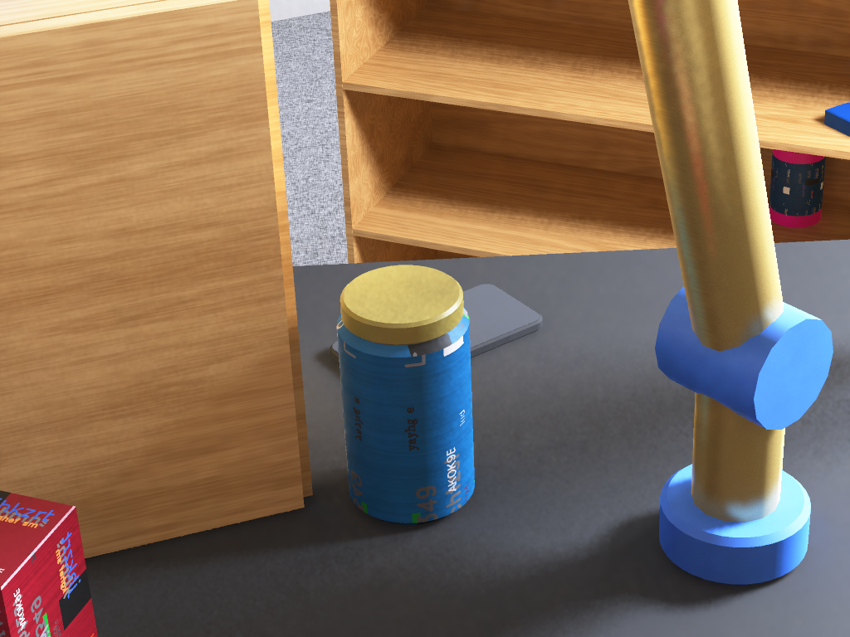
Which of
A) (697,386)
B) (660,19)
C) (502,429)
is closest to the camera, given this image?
(660,19)

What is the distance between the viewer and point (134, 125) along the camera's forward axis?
3.276 ft

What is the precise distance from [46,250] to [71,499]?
167mm

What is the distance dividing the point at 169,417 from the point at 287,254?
0.393 ft

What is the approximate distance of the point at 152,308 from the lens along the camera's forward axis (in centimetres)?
105.6

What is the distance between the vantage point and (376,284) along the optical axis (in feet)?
3.637

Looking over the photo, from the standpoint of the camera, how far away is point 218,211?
1040 millimetres

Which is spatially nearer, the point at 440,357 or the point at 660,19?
the point at 660,19

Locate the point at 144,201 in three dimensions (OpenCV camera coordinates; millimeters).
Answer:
(-154, -65, 1022)

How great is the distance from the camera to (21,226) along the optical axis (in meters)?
1.005

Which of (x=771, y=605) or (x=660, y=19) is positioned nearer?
(x=660, y=19)

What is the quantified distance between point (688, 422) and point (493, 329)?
6.67 inches

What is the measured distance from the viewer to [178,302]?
105.9cm

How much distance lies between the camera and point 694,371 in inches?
40.67

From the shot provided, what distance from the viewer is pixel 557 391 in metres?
1.266

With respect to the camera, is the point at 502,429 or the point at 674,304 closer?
the point at 674,304

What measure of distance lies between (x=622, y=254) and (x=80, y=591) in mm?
642

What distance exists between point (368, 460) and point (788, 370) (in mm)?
262

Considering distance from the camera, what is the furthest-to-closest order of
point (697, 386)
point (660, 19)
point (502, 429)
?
point (502, 429)
point (697, 386)
point (660, 19)

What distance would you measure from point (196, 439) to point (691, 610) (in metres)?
0.308

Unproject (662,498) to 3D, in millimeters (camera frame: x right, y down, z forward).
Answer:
(142, 107, 1103)

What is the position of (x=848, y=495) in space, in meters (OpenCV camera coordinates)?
(0.263, 0.110, 1.152)

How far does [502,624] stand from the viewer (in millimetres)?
1060
